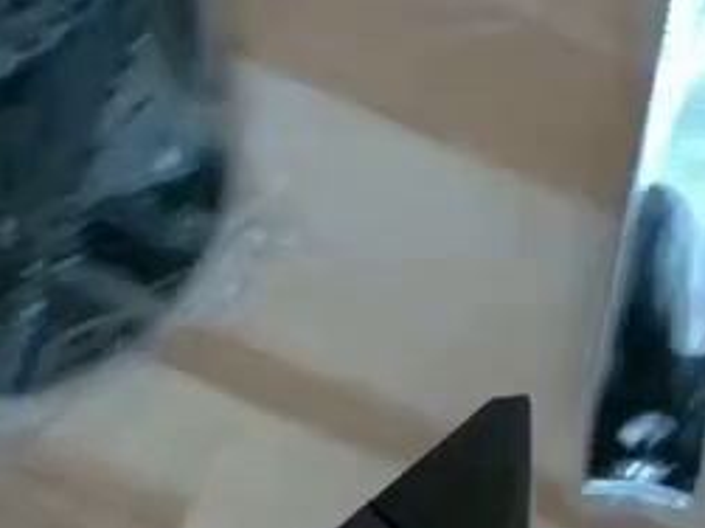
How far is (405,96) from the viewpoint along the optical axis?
0.401 ft

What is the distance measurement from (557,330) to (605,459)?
0.061 ft

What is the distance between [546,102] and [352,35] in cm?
2.7

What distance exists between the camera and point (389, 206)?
0.12 meters

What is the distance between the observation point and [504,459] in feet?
0.28

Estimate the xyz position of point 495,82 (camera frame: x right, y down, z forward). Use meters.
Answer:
(0.019, -0.024, 0.120)

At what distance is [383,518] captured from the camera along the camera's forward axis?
0.242 feet

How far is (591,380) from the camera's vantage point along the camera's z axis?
12.3 centimetres

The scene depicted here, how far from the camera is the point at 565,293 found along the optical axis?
122 mm

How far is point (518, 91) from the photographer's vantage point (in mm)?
119

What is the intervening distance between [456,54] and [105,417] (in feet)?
0.23

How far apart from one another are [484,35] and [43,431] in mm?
82

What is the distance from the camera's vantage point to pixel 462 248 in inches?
4.88

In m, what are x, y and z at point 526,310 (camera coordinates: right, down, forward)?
(0.024, 0.006, 0.124)

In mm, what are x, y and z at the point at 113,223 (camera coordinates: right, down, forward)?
(-29, -5, 123)

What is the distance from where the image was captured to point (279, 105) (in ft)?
0.41

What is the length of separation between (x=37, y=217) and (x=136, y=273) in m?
0.01
